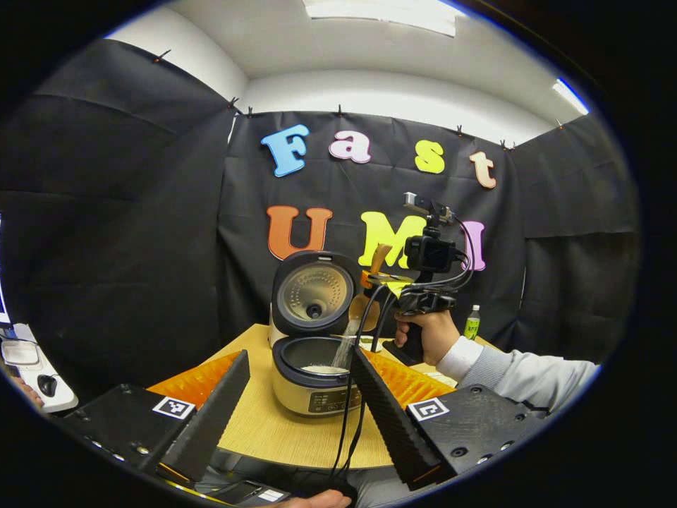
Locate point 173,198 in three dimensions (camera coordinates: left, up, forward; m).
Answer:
(0.653, 0.258, 0.697)

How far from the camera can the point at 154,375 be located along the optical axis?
56.3cm

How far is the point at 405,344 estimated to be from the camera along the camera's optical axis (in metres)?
0.327

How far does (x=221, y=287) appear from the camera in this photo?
0.947m

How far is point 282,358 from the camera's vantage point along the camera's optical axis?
0.392m

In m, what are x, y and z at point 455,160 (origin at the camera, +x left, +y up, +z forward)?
(-0.682, 0.590, 1.048)

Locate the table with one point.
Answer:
[276,434]

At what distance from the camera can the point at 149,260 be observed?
0.620m

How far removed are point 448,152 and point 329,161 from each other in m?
0.692

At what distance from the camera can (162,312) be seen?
662mm

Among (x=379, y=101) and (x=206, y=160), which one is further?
(x=379, y=101)

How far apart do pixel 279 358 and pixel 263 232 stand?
727mm

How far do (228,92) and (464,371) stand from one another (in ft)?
6.078

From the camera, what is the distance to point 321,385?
0.325 metres

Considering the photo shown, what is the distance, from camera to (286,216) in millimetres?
1013

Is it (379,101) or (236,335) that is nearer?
(236,335)

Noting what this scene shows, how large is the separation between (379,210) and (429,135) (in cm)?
64.3

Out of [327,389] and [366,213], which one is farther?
[366,213]
